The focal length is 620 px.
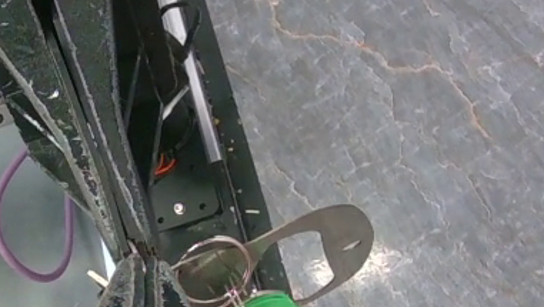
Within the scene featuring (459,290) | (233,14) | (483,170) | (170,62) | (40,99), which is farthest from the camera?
(233,14)

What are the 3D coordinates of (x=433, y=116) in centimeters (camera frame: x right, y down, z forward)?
(12.9, -2.9, 54.4)

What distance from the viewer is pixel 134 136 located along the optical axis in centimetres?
20.1

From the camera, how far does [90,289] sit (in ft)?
1.757

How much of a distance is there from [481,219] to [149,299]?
43.1 centimetres

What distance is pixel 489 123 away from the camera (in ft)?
1.749

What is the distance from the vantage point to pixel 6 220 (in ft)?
1.906

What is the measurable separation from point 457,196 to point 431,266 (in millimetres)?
60

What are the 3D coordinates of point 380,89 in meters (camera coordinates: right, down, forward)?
(0.090, -0.054, 0.563)

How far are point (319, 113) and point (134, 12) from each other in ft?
1.224

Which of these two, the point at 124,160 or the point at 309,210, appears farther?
the point at 309,210

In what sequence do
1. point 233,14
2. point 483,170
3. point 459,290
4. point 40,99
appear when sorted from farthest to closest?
point 233,14 → point 483,170 → point 459,290 → point 40,99

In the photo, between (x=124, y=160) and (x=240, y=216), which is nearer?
(x=124, y=160)

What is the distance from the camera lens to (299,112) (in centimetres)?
56.9

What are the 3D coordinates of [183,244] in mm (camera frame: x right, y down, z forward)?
(-78, 80, 534)

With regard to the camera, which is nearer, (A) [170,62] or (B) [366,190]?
(A) [170,62]

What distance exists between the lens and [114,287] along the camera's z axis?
0.393 ft

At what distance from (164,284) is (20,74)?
0.256 feet

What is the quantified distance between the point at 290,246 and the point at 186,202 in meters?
0.099

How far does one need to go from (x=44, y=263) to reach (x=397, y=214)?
31.9 centimetres

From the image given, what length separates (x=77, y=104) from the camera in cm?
16.2

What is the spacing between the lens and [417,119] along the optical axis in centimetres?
54.5

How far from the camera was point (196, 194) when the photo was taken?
0.545 m
